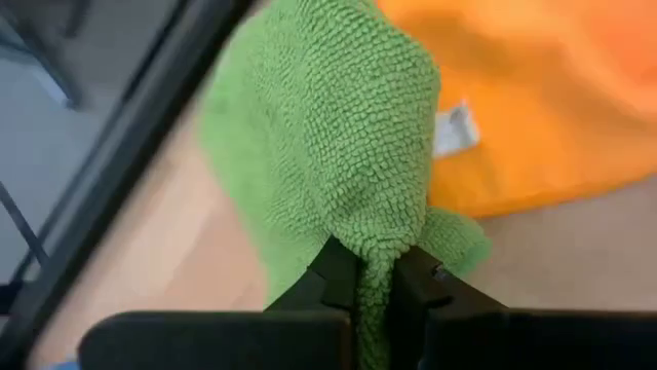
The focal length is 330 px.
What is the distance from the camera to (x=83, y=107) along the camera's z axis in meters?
1.547

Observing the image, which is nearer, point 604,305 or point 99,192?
point 604,305

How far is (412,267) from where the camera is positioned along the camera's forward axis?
0.243 feet

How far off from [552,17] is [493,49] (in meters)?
0.025

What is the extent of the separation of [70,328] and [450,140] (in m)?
0.316

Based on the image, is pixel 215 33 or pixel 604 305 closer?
pixel 604 305

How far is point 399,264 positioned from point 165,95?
0.212 m

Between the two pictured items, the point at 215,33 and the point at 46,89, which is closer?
the point at 215,33

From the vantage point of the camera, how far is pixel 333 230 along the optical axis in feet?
0.314

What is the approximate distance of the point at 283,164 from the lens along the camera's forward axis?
0.128 metres

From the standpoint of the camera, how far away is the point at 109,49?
1.517 meters

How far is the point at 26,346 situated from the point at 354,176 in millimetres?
324

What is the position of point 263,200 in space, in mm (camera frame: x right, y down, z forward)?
(-29, 5, 145)

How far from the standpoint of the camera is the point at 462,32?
0.163 m

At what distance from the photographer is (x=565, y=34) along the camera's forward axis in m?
0.145

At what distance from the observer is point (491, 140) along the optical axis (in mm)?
163

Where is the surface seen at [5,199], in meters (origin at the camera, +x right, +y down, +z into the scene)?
(-1.685, 0.059, 1.706)

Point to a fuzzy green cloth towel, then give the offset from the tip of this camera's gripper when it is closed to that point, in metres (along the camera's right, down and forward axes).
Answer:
[329, 154], offset (-0.011, -0.029, -0.012)
